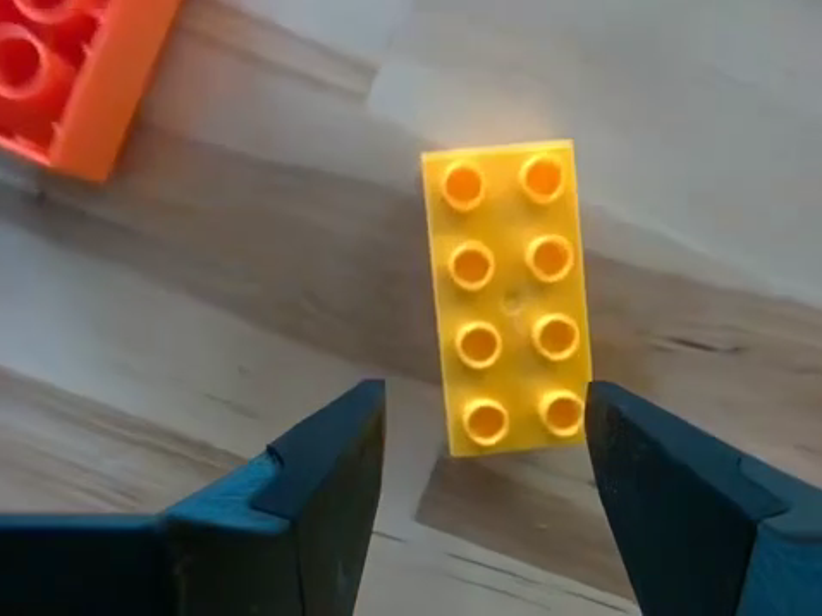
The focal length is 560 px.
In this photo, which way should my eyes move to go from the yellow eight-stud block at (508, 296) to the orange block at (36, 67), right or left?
left
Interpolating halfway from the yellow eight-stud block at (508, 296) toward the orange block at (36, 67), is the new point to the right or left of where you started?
left
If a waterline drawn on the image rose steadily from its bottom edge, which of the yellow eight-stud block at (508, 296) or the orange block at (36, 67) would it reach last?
the orange block
